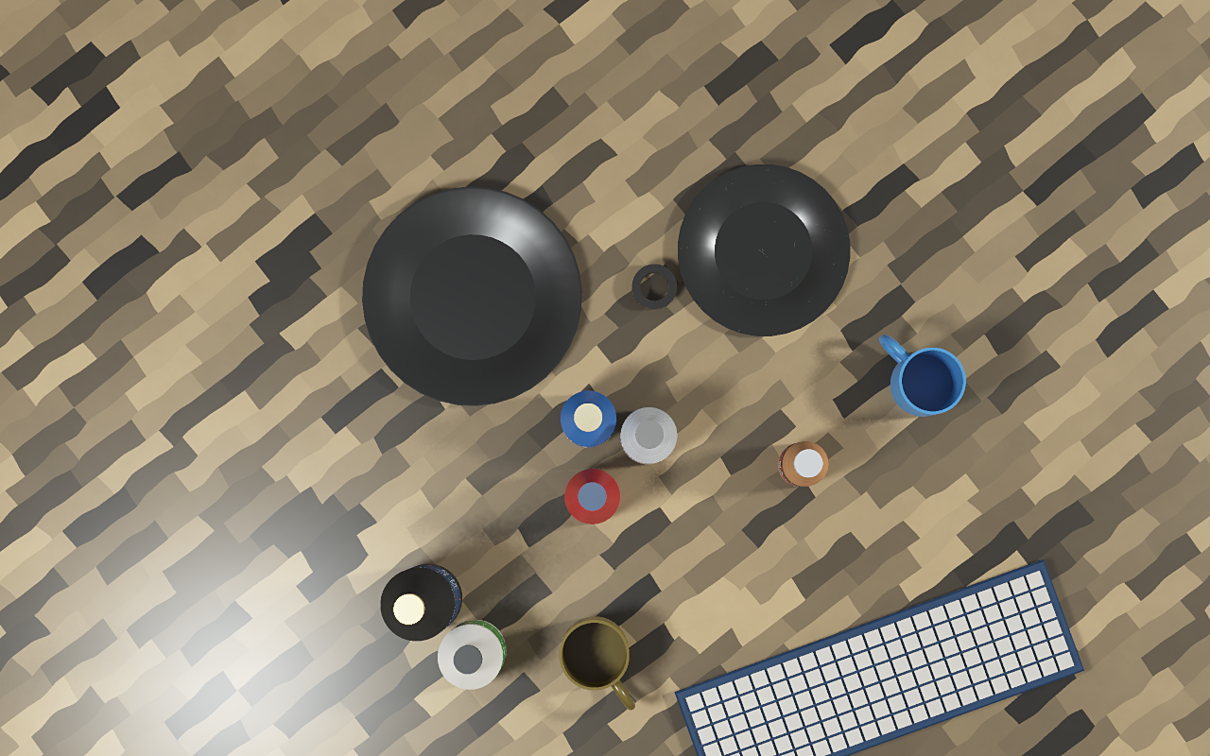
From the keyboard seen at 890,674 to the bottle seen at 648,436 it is 0.39 m.
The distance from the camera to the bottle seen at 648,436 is 2.90 m.
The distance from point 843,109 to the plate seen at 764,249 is 0.18 m.
